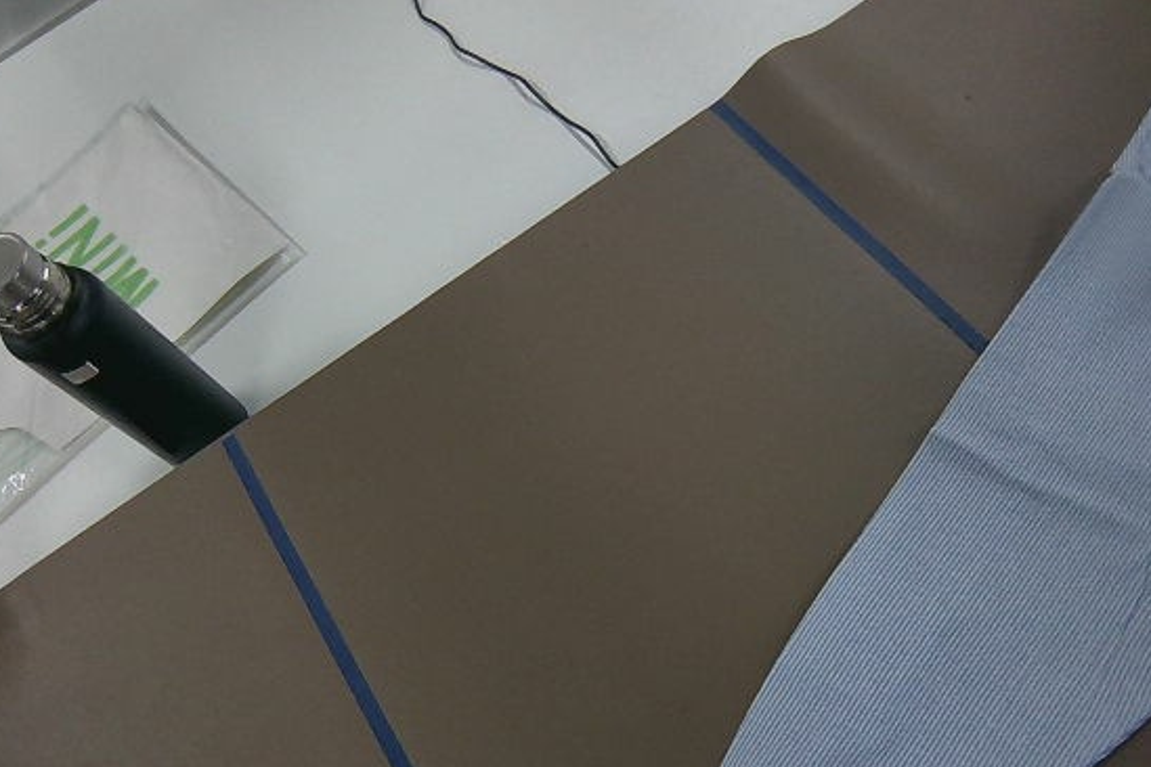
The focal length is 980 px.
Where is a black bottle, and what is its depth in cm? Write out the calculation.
Position in the image: (61, 321)
Edges: (61, 386), (129, 307)
Size in pixels = sqrt((129 - 61)^2 + (386 - 307)^2) = 104 px
True size ≈ 6.6 cm
Depth = focal length * true size / size in pixels = 980 * 6.6 / 104 = 62.2 cm
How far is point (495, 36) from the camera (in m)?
0.890
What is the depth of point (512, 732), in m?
0.526
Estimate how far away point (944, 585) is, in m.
0.509
